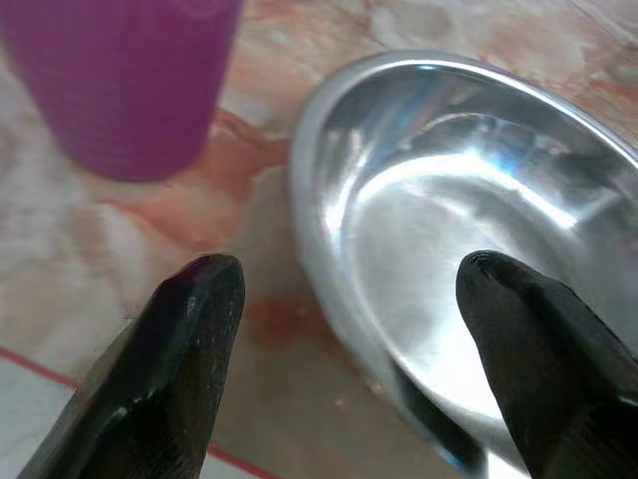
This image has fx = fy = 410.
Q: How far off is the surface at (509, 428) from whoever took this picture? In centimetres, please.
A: About 7.8 centimetres.
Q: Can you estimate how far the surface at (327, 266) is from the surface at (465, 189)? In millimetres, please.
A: About 110 millimetres.
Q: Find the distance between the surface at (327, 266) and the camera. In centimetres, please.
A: About 10.4 centimetres.
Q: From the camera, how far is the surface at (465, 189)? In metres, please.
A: About 0.187 metres.
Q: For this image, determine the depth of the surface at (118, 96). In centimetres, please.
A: About 10.4 centimetres.
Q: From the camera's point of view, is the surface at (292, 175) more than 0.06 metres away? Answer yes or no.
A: Yes.
